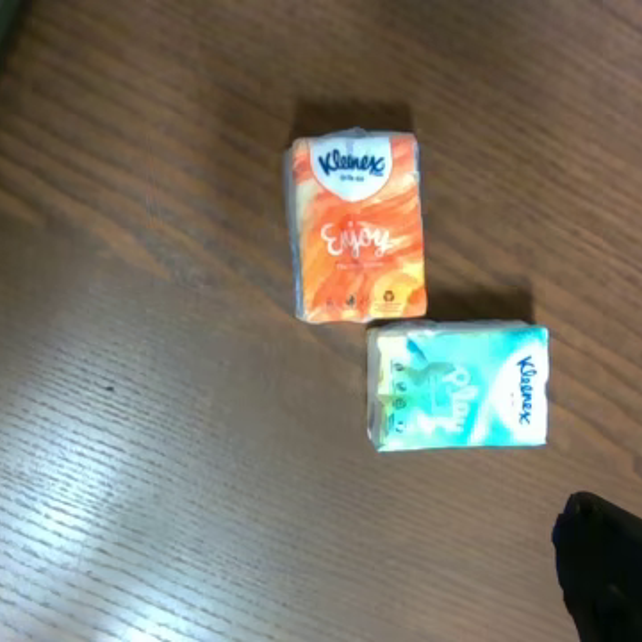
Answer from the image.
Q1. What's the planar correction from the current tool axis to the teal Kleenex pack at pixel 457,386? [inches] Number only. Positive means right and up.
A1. 3.1, -2.2

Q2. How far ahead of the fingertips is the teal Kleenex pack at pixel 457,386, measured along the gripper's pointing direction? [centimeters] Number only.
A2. 13.1

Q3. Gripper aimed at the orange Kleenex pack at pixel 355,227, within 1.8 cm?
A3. no

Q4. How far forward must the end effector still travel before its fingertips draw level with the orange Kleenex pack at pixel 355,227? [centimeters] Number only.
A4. 15.4

